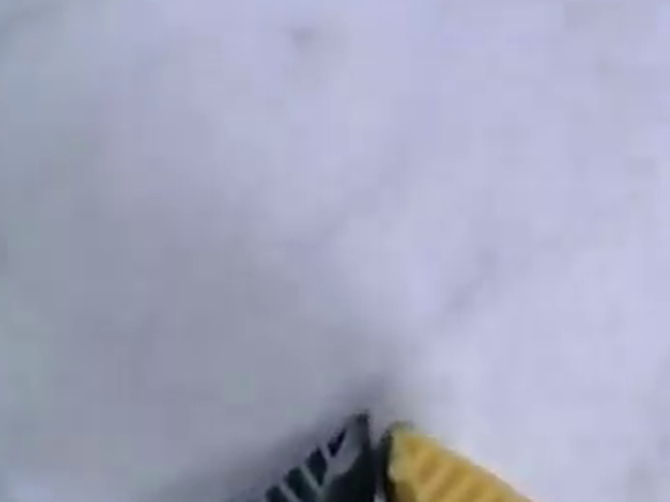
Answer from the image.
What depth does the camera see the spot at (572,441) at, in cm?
12.9 cm.
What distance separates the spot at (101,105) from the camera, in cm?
11.7 cm.
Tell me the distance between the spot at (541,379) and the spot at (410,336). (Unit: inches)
0.8 in.
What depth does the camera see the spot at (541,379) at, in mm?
127 mm.
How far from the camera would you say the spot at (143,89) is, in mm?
117 mm.
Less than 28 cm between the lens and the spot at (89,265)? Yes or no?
Yes.
